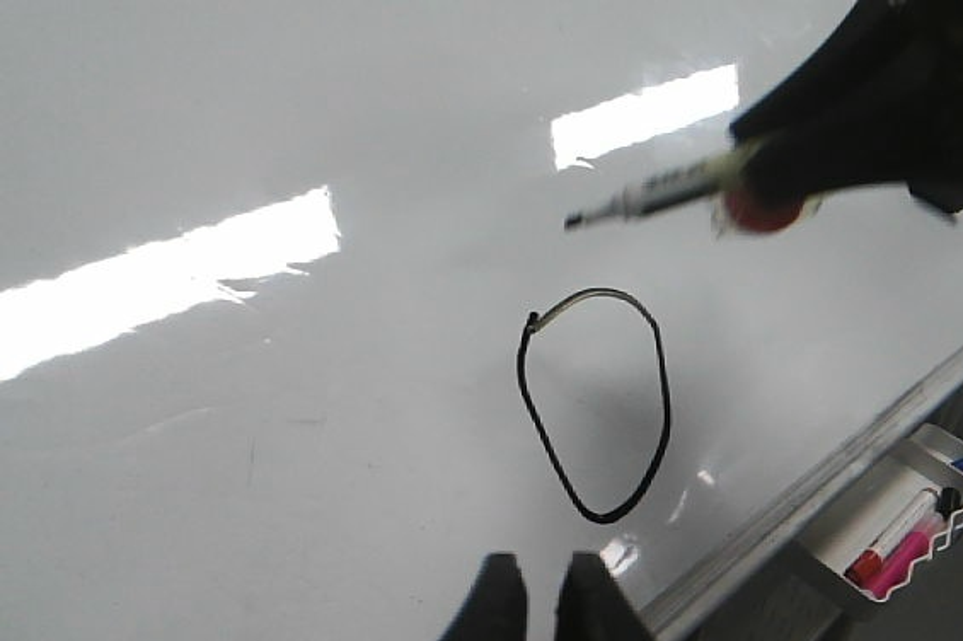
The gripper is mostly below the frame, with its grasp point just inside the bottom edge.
claw tip to the marker seen at (655, 186) distance - 8.8 in.
